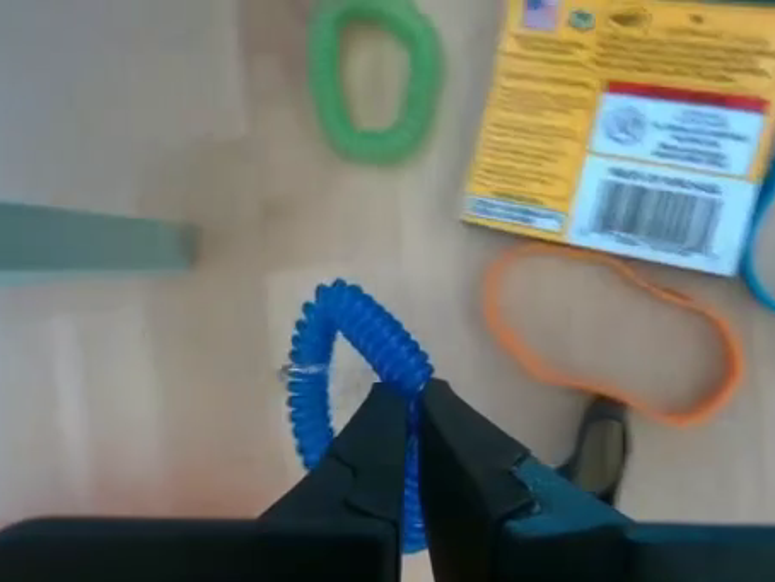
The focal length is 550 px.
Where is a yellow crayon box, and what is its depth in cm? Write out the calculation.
Location: (635, 99)
Opposite edges: (494, 83), (772, 139)
Size in pixels = sqrt((772 - 494)**2 + (139 - 83)**2) = 284 px
Actual size ~ 6.9 cm
Depth = focal length * actual size / size in pixels = 550 * 6.9 / 284 = 13.4 cm
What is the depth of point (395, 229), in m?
0.17
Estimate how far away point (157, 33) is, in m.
0.19
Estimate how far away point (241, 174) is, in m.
0.19
